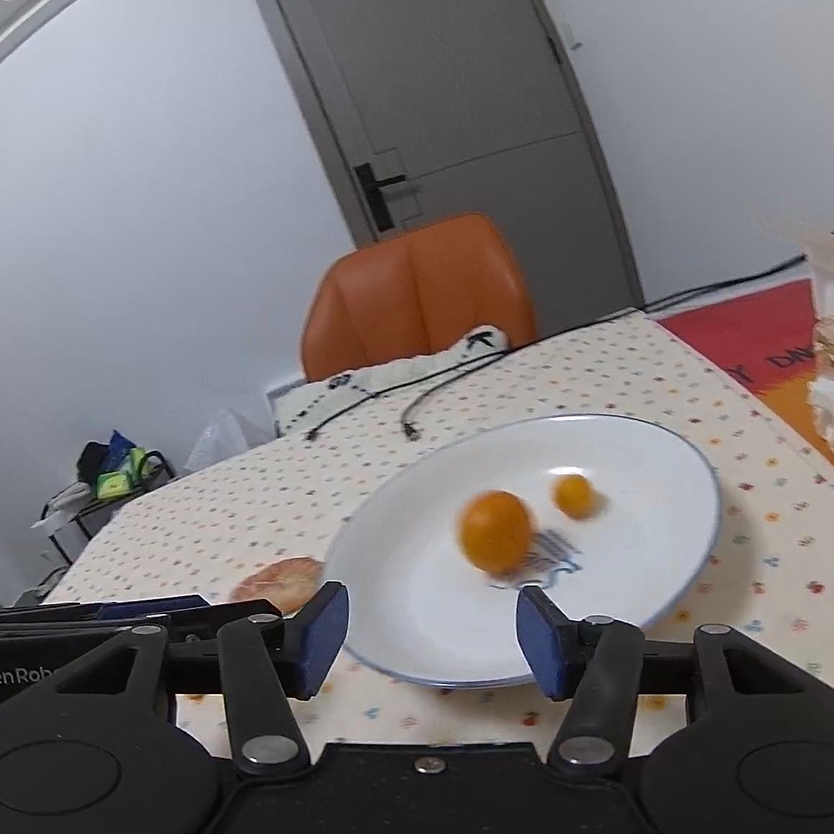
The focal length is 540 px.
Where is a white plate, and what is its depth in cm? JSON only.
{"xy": [428, 619], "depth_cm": 27.6}
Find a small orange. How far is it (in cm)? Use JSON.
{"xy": [496, 525], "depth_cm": 26.8}
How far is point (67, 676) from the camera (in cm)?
6.5
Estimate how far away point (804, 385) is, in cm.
33.6
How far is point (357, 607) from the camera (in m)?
0.270
